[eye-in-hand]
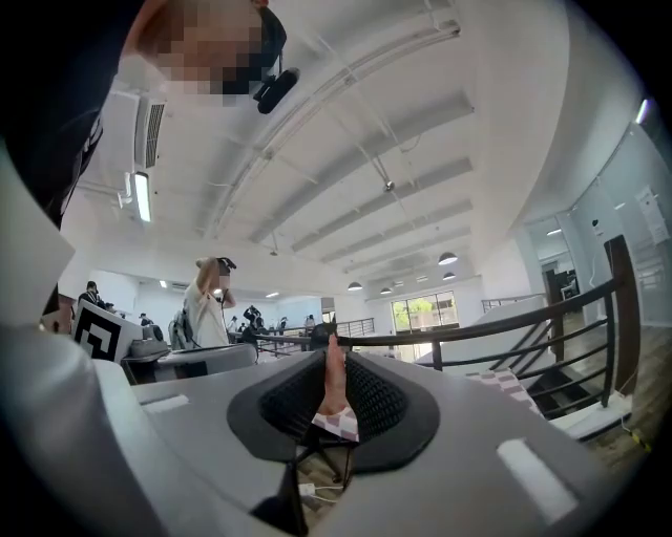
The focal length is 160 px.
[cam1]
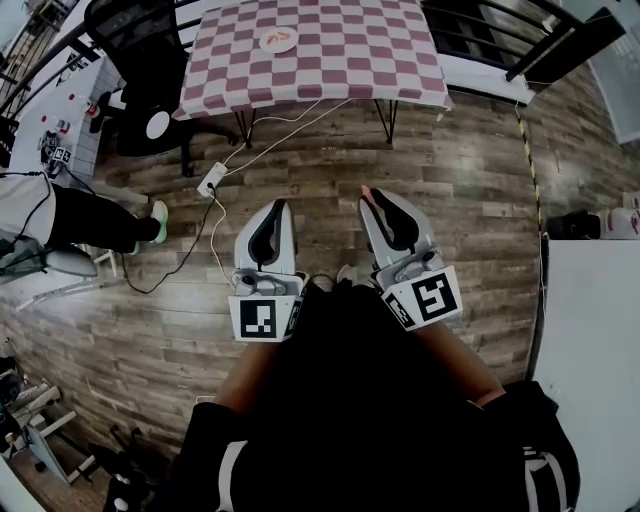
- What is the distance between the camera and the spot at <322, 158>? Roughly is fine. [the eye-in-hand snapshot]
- 7 ft
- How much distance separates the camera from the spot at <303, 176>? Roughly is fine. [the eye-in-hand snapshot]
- 8 ft
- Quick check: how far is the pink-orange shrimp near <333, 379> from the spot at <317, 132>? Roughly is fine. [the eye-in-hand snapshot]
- 9 ft
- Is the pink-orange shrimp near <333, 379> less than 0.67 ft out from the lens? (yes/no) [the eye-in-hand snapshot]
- yes
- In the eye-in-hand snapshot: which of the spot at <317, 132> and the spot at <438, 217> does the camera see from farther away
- the spot at <438, 217>
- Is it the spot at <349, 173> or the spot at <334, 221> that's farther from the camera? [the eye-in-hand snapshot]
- the spot at <334, 221>
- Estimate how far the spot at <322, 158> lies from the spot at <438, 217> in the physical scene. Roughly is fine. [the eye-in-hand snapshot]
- 11 ft
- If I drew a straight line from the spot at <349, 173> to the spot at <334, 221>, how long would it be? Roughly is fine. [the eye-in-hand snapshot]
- 6 ft
